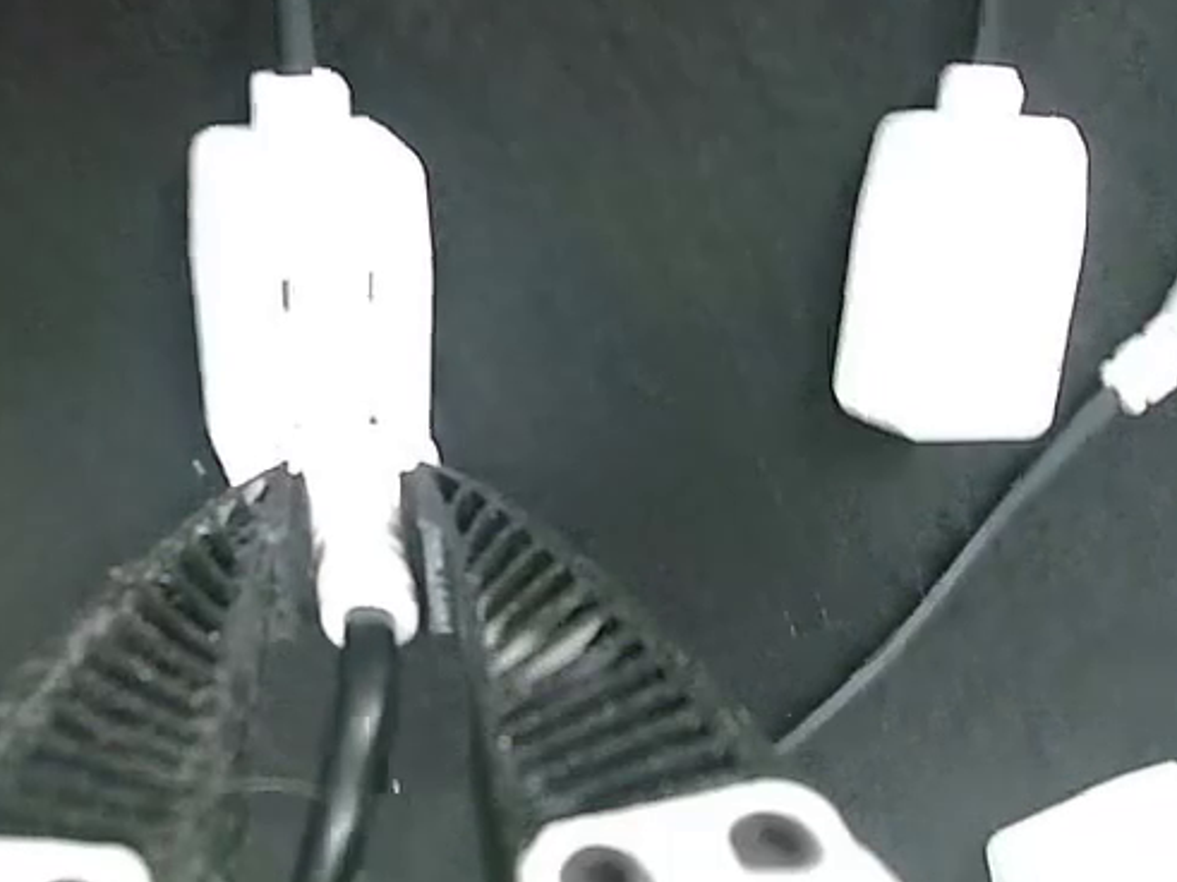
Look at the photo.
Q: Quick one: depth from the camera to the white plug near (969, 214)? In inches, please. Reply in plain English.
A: The camera depth at the white plug near (969, 214) is 6.5 inches.
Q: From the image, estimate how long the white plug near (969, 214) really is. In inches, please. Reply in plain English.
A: The length of the white plug near (969, 214) is about 2.3 inches.
